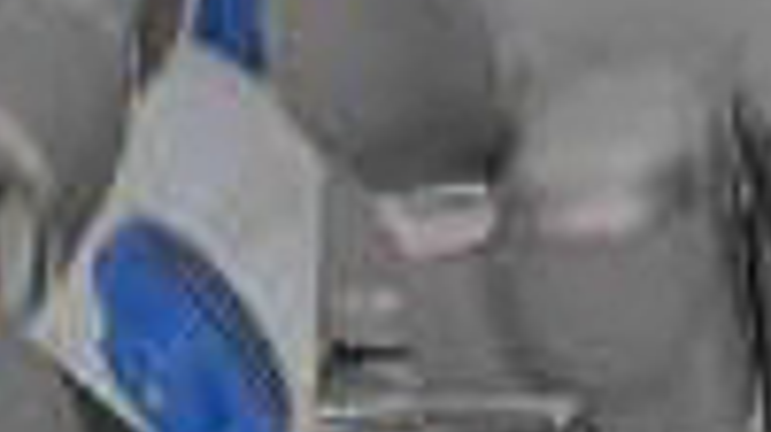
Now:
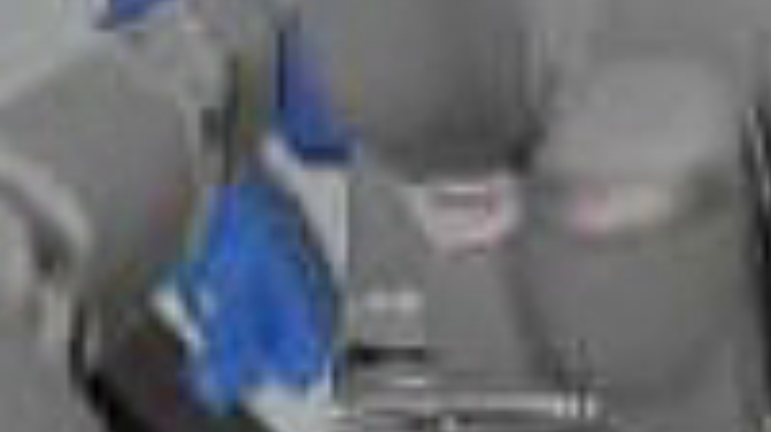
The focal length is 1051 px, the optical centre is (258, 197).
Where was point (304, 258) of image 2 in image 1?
[242, 341]
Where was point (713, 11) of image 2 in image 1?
[593, 28]
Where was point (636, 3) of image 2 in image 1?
[517, 34]
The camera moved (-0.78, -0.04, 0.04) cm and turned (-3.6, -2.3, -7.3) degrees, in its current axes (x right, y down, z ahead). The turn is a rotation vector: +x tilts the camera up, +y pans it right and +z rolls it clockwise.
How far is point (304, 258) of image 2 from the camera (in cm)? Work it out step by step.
Same point in image 1: (242, 341)
Lens distortion: too large to triangulate
Estimated depth ~ 23.3 cm
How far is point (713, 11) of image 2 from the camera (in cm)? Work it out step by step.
Same point in image 1: (593, 28)
Lens distortion: too large to triangulate
Estimated depth ~ 12.7 cm
